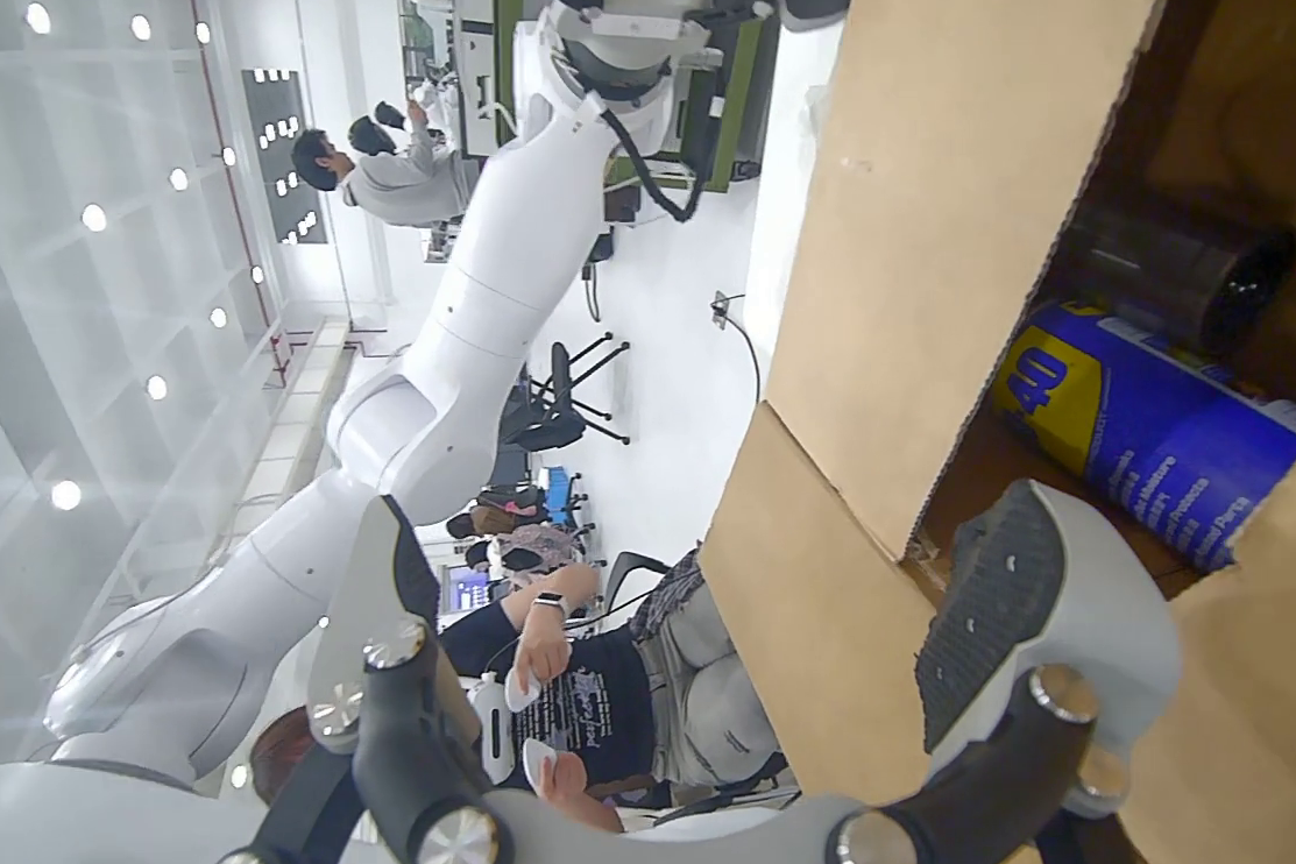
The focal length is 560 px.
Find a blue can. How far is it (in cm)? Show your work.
Pixel: (1155, 426)
Opposite edges: (1096, 488), (1189, 354)
Apparent size = sqrt((1189 - 1096)^2 + (488 - 354)^2) = 163 px
True size: about 5.8 cm
Distance from the camera = focal length * true size / apparent size = 560 * 5.8 / 163 = 19.9 cm
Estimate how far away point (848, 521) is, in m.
0.214
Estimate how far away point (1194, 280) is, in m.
0.182
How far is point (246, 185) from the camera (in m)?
5.454
